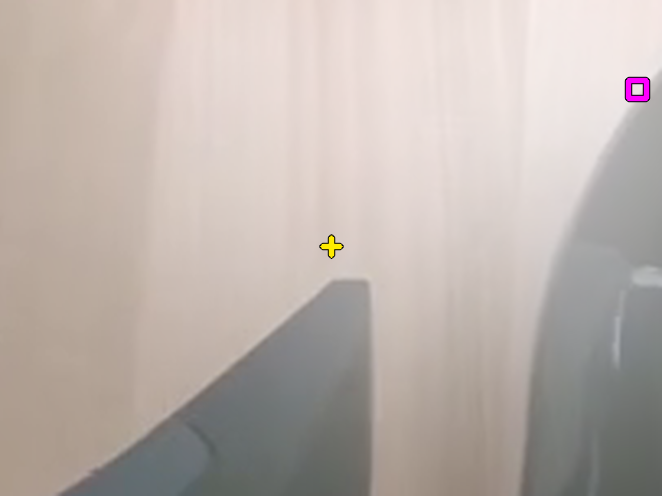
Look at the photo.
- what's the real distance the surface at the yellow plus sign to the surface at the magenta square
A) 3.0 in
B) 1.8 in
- B
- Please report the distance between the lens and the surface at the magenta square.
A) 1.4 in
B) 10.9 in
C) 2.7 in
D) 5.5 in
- D
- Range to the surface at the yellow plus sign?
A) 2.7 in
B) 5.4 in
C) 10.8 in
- B
